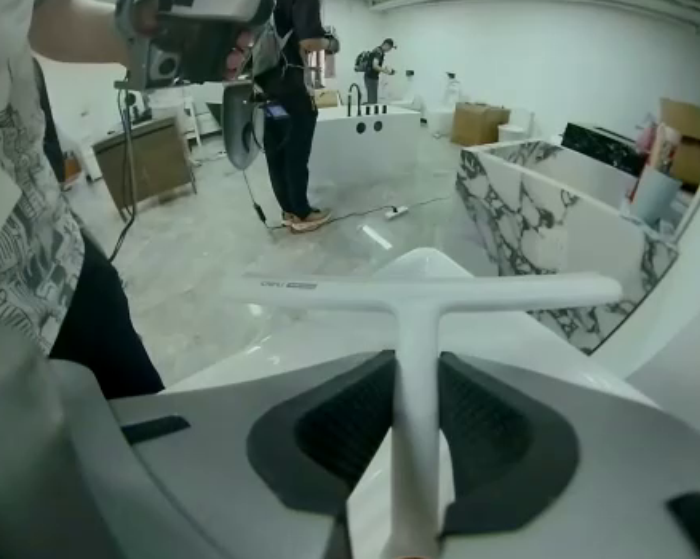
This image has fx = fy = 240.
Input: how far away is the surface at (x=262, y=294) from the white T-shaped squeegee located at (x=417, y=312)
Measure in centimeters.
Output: It comes to 8.3 centimeters.
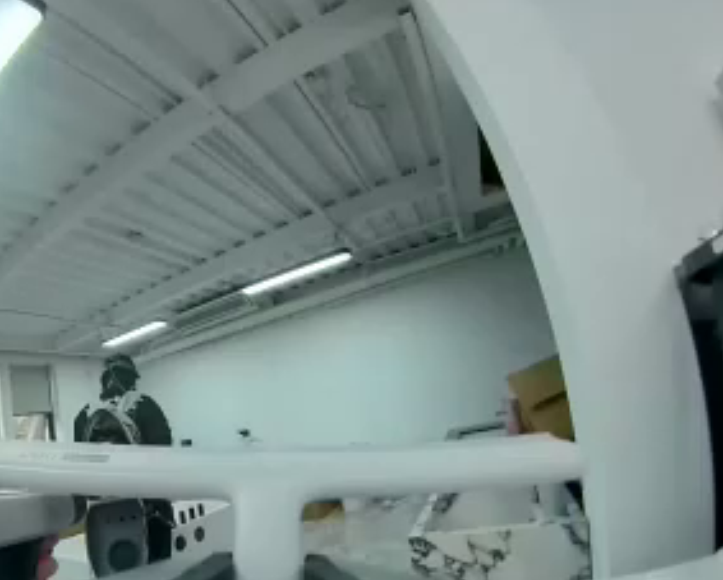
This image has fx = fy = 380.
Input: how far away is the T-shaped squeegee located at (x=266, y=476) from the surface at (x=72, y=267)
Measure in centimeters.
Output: It comes to 376.7 centimeters.
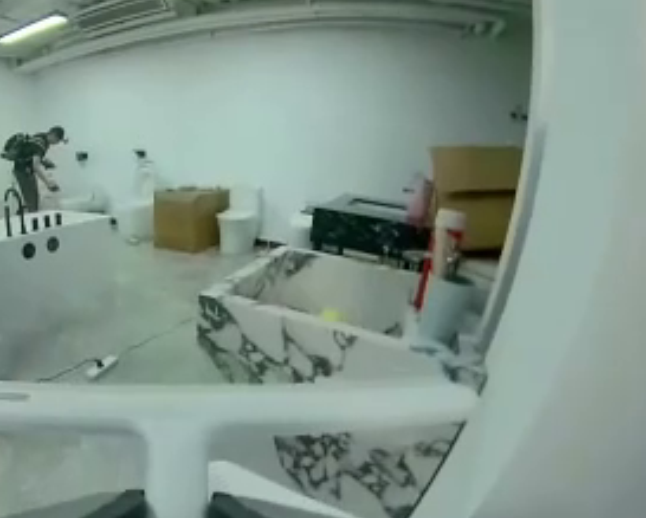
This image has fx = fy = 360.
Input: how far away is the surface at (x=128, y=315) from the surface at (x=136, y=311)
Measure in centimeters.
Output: It comes to 8.6 centimeters.
